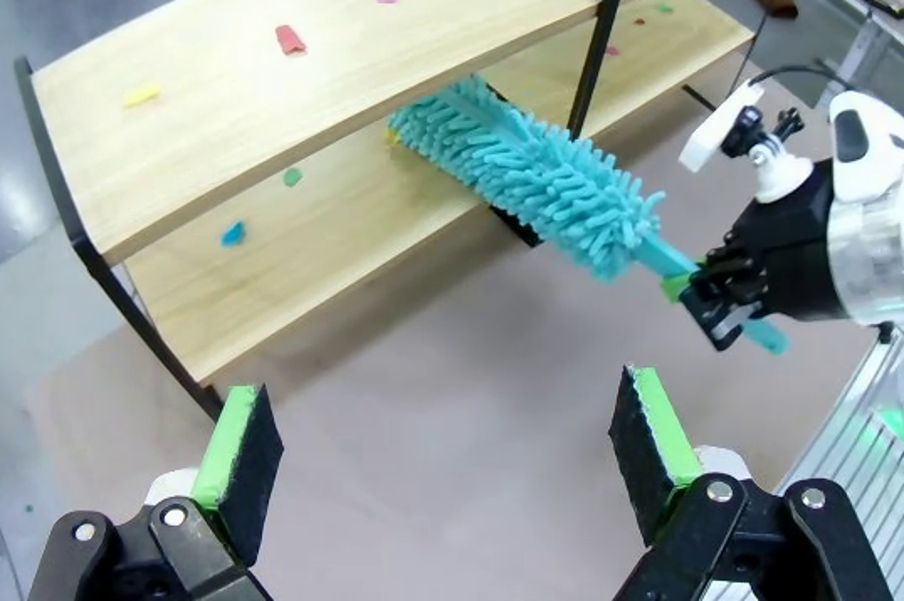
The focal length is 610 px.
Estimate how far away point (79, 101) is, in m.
0.348
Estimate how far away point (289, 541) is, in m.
0.514
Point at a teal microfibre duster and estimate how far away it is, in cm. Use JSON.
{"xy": [557, 183], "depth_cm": 45.4}
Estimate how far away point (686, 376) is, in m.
0.630
